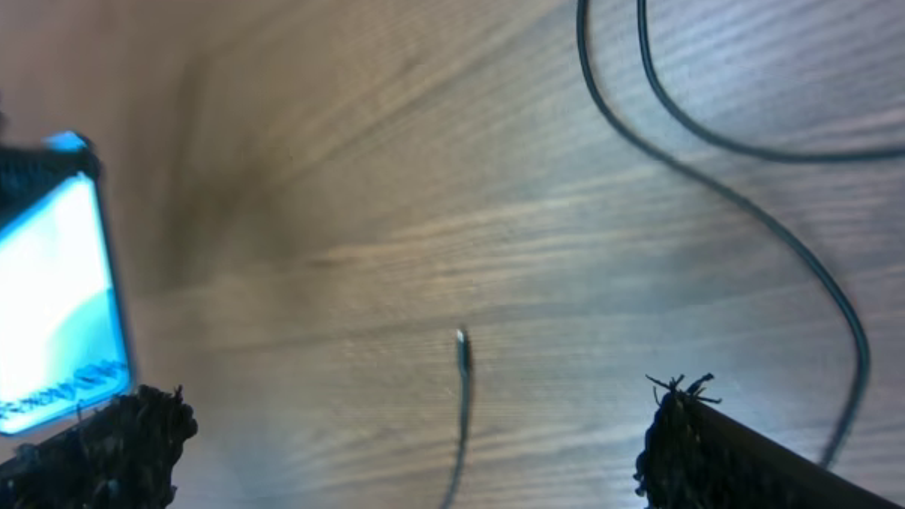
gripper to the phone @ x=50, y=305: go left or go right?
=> Left, as far as I can tell.
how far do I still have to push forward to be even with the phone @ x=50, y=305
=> Looks like 5.9 inches.
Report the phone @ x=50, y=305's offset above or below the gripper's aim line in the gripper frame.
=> Move 2.9 inches down.
